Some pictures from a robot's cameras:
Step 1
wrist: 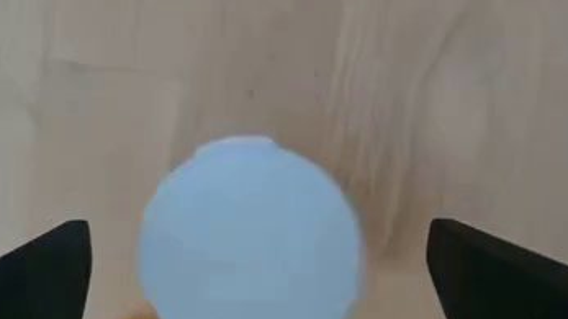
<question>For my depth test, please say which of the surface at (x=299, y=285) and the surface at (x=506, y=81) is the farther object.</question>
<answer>The surface at (x=506, y=81)</answer>
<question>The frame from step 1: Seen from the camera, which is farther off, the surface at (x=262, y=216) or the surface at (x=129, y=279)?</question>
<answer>The surface at (x=129, y=279)</answer>
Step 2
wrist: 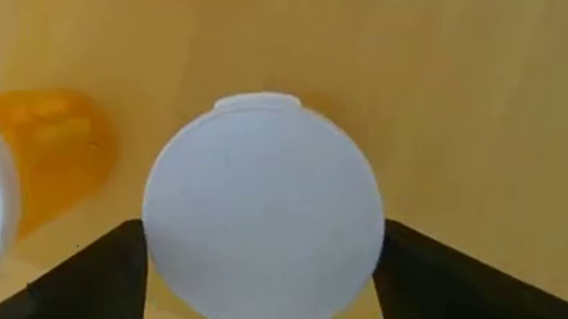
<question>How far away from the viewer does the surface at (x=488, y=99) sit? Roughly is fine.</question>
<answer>16 centimetres</answer>
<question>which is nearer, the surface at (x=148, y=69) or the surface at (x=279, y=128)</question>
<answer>The surface at (x=279, y=128)</answer>
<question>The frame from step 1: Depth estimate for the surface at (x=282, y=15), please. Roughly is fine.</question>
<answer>17 centimetres</answer>
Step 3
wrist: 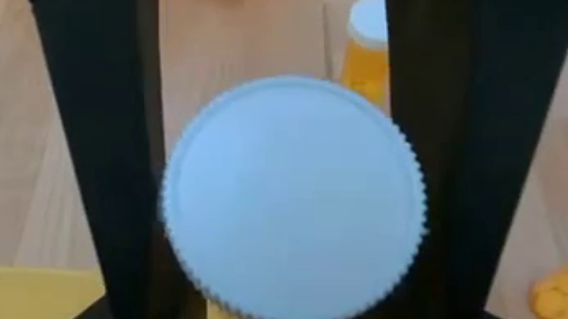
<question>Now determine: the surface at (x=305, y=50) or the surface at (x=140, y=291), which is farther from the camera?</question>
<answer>The surface at (x=305, y=50)</answer>
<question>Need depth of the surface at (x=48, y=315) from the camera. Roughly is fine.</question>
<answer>21 centimetres</answer>
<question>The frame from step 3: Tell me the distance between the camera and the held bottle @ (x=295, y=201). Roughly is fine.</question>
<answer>5 centimetres</answer>
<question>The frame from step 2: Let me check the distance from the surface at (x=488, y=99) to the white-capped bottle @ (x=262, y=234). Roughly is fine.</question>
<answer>9 centimetres</answer>
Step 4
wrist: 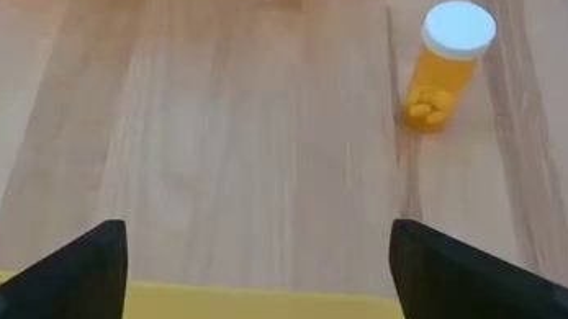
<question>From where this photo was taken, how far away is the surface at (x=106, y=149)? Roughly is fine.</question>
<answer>26 centimetres</answer>
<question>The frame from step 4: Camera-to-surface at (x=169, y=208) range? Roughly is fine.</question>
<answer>24 centimetres</answer>
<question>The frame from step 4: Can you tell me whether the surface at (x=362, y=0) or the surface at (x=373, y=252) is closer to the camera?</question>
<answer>The surface at (x=373, y=252)</answer>
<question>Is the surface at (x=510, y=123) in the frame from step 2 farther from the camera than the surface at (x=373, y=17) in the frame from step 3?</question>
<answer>No</answer>
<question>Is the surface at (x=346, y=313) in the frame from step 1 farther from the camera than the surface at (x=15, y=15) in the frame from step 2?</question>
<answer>No</answer>
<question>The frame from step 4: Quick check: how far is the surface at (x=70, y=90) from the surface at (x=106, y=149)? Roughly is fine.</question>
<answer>5 centimetres</answer>
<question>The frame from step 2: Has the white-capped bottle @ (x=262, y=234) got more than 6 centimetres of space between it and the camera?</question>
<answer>Yes</answer>
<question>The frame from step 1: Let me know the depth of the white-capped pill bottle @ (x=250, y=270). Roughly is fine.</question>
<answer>10 centimetres</answer>
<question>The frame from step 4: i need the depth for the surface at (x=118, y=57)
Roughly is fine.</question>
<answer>29 centimetres</answer>
